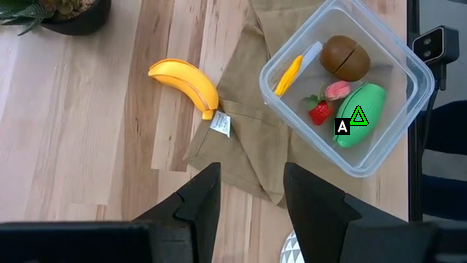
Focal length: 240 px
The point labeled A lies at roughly 29.7 centimetres from the camera.
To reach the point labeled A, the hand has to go right.
